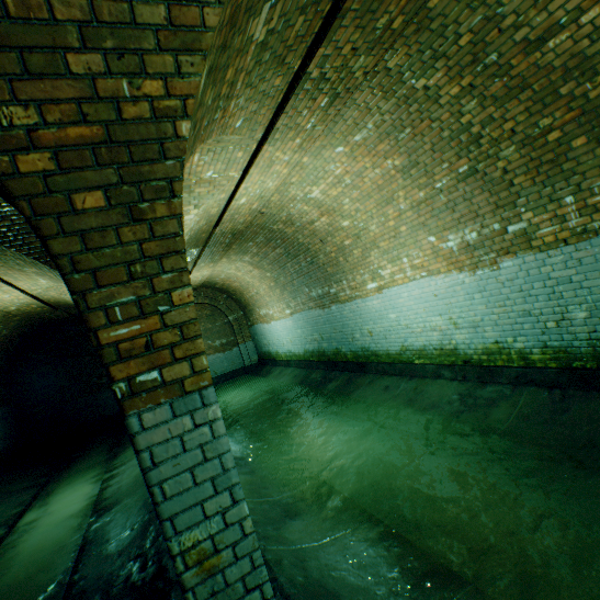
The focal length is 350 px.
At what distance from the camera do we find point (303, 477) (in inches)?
202

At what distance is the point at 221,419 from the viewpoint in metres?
1.90

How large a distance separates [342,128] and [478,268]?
291 centimetres

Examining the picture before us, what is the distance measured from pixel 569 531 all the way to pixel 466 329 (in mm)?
3310

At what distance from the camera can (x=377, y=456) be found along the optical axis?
17.6 feet

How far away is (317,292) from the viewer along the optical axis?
10020mm

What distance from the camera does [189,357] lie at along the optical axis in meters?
1.86

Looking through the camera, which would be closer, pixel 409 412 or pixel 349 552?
pixel 349 552

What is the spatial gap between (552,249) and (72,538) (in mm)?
8438

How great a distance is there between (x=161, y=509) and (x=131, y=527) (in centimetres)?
435

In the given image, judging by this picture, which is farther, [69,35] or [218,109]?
[218,109]

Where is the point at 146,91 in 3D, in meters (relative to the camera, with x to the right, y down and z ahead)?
(-0.73, -0.99, 1.68)

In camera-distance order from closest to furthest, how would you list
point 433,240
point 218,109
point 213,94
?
1. point 213,94
2. point 218,109
3. point 433,240

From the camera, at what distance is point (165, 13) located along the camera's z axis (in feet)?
5.24

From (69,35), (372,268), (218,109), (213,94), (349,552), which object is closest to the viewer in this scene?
(69,35)

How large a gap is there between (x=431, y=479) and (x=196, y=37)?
4.89 metres

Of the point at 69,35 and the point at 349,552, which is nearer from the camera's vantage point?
the point at 69,35

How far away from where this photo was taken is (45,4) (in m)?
1.40

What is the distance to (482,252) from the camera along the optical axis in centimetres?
532

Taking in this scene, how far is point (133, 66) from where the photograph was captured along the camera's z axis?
5.30ft

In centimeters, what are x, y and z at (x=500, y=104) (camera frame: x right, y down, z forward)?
(228, -222, 409)

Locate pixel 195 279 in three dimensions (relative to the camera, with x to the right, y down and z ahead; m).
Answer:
(-3.97, -0.78, 13.28)

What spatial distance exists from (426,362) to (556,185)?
3.85 m
